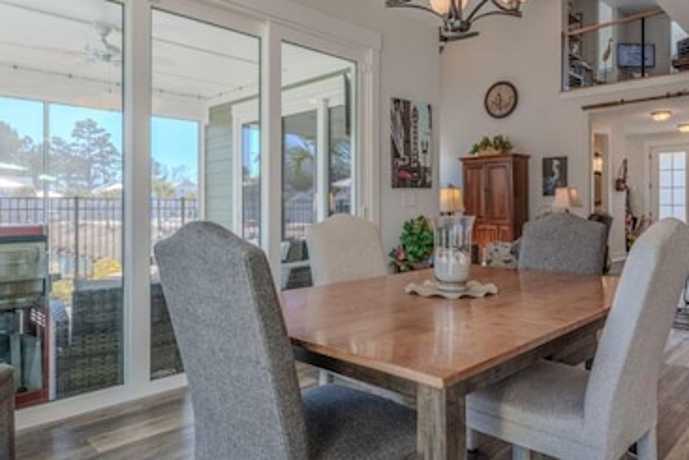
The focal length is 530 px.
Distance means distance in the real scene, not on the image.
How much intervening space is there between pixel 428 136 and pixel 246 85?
1.79 metres

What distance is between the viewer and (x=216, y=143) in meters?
3.41

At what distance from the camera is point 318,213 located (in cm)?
400

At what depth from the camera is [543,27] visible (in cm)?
744

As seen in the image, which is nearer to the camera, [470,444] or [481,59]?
[470,444]

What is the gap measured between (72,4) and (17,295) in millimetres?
1506

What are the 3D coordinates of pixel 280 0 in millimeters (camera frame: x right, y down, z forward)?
(-407, -1509, 3536)

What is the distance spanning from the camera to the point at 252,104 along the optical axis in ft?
11.7

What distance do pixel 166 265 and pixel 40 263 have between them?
1850mm

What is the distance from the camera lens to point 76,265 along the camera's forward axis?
2907 millimetres

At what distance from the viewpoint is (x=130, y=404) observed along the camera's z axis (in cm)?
295

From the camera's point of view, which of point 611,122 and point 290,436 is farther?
point 611,122

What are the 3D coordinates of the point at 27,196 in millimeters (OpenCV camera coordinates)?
(-1544, -165, 2730)

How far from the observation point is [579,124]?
710 centimetres

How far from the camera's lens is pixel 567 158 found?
23.6ft

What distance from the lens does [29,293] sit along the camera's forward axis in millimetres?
2783

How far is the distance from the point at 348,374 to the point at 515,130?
7.14 metres

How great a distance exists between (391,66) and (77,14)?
233cm

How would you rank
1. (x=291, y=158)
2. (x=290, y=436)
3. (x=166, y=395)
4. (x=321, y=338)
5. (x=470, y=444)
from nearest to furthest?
(x=290, y=436) → (x=321, y=338) → (x=470, y=444) → (x=166, y=395) → (x=291, y=158)

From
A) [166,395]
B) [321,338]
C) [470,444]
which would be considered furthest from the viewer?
[166,395]

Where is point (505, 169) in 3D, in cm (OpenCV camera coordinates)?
(227, -84, 722)

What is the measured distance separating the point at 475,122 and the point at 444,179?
1020 millimetres

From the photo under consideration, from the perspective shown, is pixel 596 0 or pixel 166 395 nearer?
pixel 166 395
